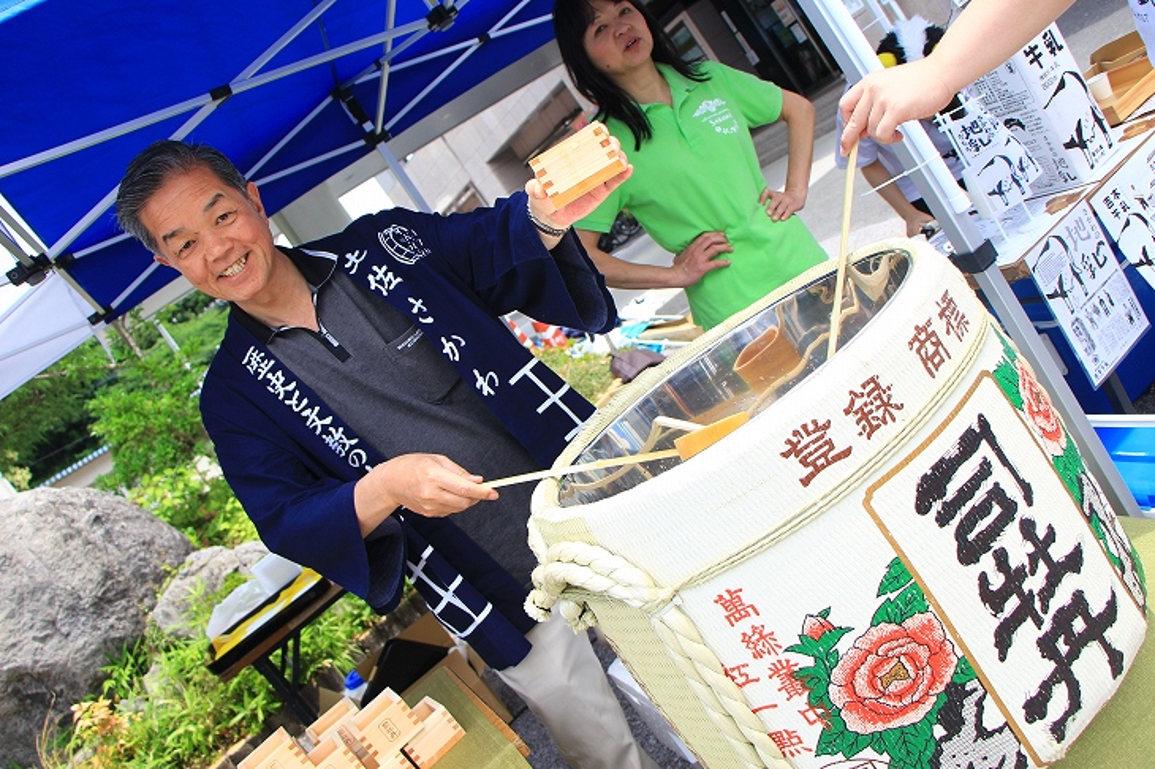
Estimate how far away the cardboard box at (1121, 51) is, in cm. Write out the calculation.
Edges: (1090, 64), (1143, 42)
True span ≈ 22.5 cm
Span in pixels = √((1143 − 1090)² + (64 − 42)²) = 57 px
Focal length ≈ 840 px
Distance = focal length × true span ÷ span in pixels = 840 × 22.5 ÷ 57 = 331.6 cm
